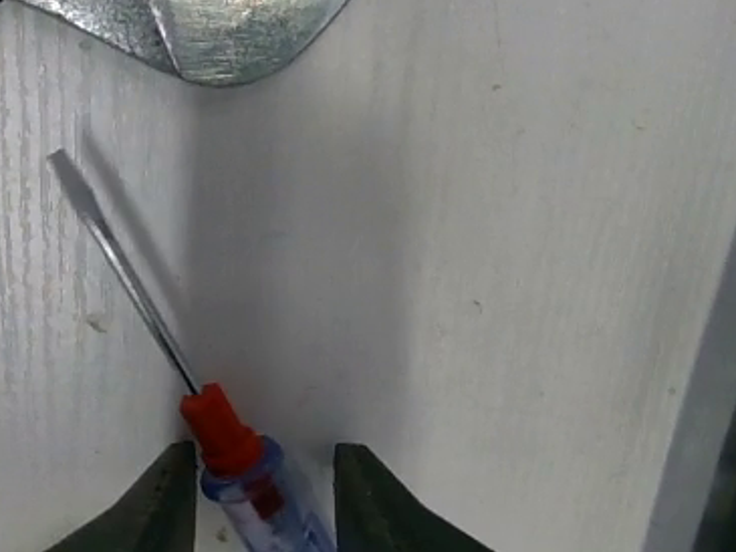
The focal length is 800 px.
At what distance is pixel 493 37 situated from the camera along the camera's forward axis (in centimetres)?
12.9

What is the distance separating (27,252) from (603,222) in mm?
98

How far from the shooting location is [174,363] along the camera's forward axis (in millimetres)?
137

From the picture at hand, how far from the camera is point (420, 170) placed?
134 millimetres

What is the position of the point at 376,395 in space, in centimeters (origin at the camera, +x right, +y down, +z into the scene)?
(0.1, 2.2, 14.6)

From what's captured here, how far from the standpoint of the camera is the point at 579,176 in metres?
0.139

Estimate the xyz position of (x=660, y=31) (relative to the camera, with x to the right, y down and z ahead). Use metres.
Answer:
(0.045, -0.038, 0.133)

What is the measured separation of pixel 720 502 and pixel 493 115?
0.091 m

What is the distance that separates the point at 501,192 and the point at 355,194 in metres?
0.024

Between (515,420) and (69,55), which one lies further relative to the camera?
(515,420)

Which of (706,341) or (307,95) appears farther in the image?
(706,341)

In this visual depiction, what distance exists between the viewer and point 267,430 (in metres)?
0.145

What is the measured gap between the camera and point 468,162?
0.135 metres

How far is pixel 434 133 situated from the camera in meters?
0.132

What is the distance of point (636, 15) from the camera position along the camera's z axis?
5.17 inches

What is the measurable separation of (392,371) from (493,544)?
0.046 meters

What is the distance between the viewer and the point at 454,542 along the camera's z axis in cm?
9.4

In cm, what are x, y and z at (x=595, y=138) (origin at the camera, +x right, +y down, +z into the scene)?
(3.7, -2.2, 13.7)

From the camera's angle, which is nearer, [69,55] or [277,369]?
[69,55]

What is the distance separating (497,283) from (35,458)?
90 millimetres

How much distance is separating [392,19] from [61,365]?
0.080 m
